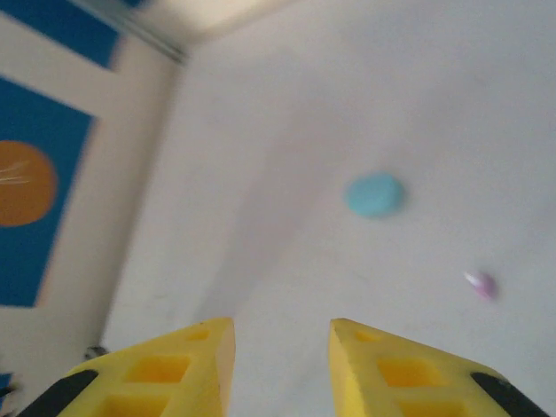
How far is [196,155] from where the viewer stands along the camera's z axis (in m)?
0.672

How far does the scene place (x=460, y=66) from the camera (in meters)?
0.360

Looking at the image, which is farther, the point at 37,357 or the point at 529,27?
the point at 37,357

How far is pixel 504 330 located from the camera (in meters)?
0.276

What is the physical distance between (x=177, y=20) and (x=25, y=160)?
431 mm

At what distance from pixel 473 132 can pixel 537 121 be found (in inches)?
1.96

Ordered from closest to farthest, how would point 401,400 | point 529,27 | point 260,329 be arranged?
point 401,400
point 529,27
point 260,329

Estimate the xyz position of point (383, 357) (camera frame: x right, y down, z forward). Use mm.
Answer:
(21, 30, 69)

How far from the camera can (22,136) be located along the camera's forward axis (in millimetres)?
658

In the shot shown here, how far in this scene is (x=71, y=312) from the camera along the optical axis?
73.2cm

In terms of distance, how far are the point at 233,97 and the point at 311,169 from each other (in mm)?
263

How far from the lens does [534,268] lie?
27.4 centimetres

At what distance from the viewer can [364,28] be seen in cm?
46.4

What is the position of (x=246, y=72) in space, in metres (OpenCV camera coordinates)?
(-0.056, -0.247, 0.631)

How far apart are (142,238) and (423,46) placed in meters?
0.613

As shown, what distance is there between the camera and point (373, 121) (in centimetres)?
41.5

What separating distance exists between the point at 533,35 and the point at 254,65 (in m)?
0.418

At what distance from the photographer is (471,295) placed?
11.73 inches

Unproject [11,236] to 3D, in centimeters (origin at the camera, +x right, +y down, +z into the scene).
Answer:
(-50.5, 5.3, 65.1)

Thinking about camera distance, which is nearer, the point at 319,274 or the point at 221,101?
the point at 319,274

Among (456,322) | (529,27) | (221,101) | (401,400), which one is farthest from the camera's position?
(221,101)

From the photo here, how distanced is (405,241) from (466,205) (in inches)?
2.58

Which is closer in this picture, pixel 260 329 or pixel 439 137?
pixel 439 137
